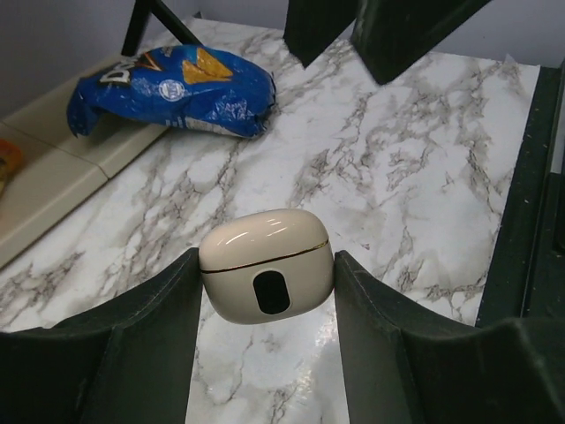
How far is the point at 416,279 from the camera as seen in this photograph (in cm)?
31.3

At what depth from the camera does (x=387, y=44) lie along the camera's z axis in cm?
8.0

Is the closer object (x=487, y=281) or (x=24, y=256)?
(x=487, y=281)

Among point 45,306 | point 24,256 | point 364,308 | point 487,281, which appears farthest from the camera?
point 24,256

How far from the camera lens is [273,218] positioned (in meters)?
0.133

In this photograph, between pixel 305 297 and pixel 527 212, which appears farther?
pixel 527 212

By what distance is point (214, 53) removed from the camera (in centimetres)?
49.6

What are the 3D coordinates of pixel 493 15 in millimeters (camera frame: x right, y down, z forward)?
(326, -314, 535)

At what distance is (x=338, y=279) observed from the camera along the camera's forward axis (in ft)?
0.419

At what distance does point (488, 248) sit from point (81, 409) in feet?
1.151

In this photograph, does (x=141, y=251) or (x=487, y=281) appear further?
(x=141, y=251)

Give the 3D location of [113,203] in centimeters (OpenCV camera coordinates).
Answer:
(-20.8, -1.5, 41.8)

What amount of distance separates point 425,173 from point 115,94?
37.2 cm

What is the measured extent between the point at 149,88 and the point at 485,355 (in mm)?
445

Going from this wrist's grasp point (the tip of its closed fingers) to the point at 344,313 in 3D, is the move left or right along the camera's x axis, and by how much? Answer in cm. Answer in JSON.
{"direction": "right", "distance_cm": 2.6}

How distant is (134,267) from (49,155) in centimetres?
22.4

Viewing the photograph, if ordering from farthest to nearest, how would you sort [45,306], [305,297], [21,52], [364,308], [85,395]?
1. [21,52]
2. [45,306]
3. [305,297]
4. [364,308]
5. [85,395]

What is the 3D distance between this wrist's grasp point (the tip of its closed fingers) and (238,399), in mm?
171

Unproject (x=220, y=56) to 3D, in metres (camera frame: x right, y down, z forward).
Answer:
(-0.093, -0.229, 0.496)

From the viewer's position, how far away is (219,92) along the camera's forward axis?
1.402ft

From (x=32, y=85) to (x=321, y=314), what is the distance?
59.6 cm

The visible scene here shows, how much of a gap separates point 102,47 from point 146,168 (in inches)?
13.57

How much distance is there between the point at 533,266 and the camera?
12.21 inches

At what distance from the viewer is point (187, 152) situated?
1.532ft

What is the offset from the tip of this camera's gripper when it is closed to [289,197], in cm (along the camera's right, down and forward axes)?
(1.1, -4.0, 24.5)

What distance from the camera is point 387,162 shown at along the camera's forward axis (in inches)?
16.26

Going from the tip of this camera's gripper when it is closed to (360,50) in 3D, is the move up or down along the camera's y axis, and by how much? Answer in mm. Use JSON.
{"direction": "up", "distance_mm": 58}
